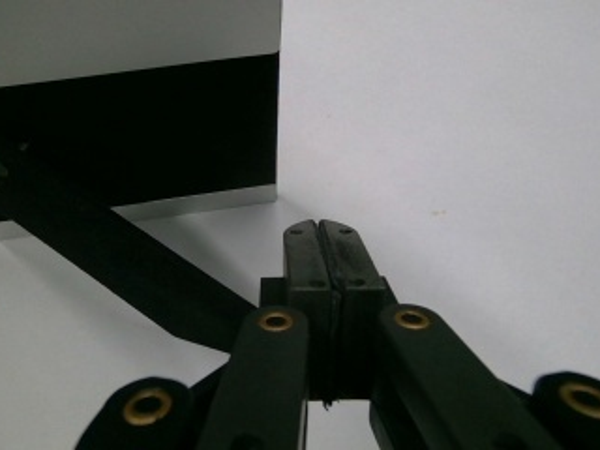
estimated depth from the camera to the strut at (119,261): 15 centimetres
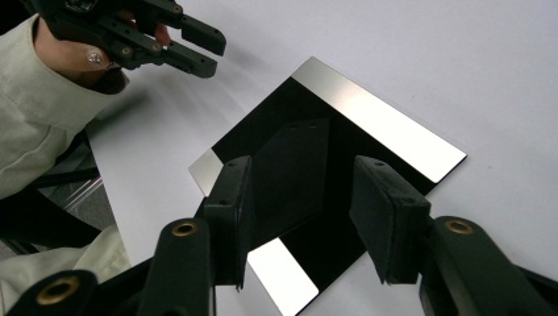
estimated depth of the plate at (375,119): 22 centimetres
